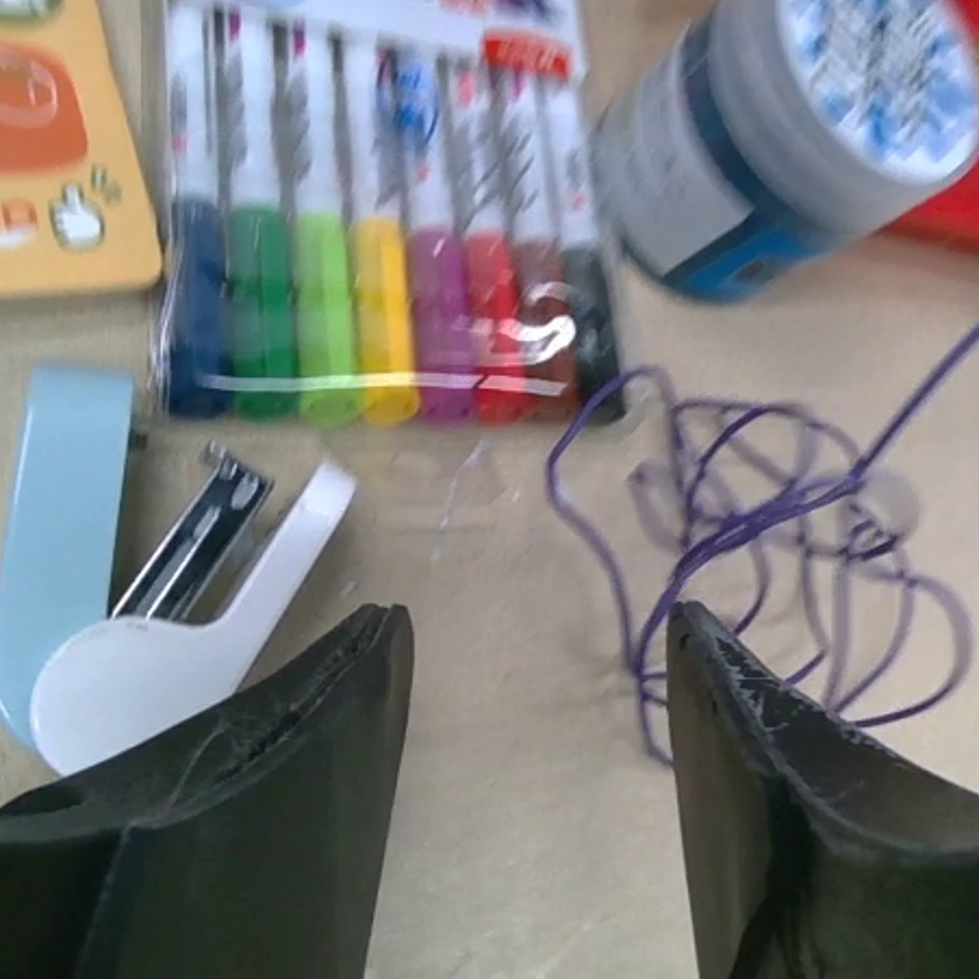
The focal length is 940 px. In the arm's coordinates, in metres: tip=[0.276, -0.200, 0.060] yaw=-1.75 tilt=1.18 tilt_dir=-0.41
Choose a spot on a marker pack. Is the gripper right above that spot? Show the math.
Marker pack: pixel (389, 294)
Where the gripper would land: (422, 652)
Offset right in the image ≈ -0.017 m
Offset up in the image ≈ 0.069 m
Image right, in the arm's axes = (cos(yaw), sin(yaw)) = (cos(-1.75), sin(-1.75)) = (-0.178, -0.984)
Image up, in the arm's axes = (-sin(yaw), cos(yaw)) = (0.984, -0.178)
Move = offset right × image right + offset up × image up = -0.017 × (-0.178, -0.984) + 0.069 × (0.984, -0.178) = (0.071, 0.004) m
New position = tip + move = (0.276, -0.200) + (0.071, 0.004) = (0.347, -0.196) m
Length of the move = √(0.071² + 0.004²) = 0.071 m
Lined up (within 0.02 m)? 0.071 ≥ 0.02, so no
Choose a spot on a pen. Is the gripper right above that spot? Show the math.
Pen: pixel (255, 185)
Where the gripper would land: (422, 652)
Offset right in the image ≈ -0.044 m
Offset up in the image ≈ 0.087 m
Image right, in the arm's axes = (cos(yaw), sin(yaw)) = (cos(-1.75), sin(-1.75)) = (-0.178, -0.984)
Image up, in the arm's axes = (-sin(yaw), cos(yaw)) = (0.984, -0.178)
Move = offset right × image right + offset up × image up = -0.044 × (-0.178, -0.984) + 0.087 × (0.984, -0.178) = (0.093, 0.028) m
New position = tip + move = (0.276, -0.200) + (0.093, 0.028) = (0.369, -0.172) m
Length of the move = √(0.093² + 0.028²) = 0.097 m
Lined up (within 0.02 m)? 0.097 ≥ 0.02, so no
